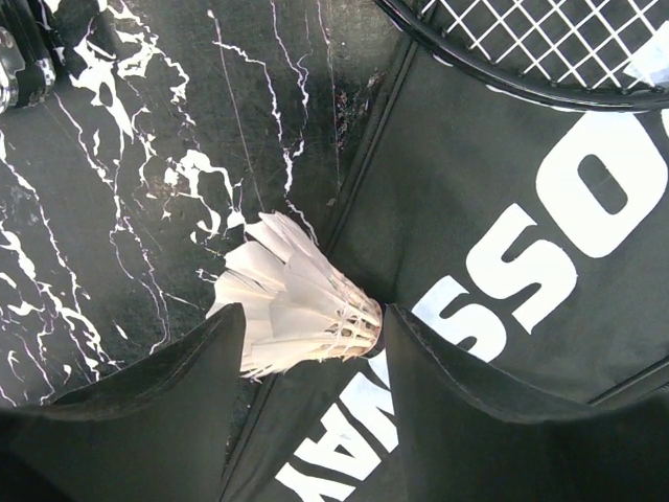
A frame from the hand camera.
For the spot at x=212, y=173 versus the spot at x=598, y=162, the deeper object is the spot at x=212, y=173.
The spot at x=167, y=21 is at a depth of 17cm.
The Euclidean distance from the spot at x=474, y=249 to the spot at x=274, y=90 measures 10cm.
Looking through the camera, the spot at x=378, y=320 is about 19cm away.
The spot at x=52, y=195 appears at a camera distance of 21cm.
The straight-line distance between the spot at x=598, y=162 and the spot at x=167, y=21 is 17cm.
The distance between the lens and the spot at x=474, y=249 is 19cm.
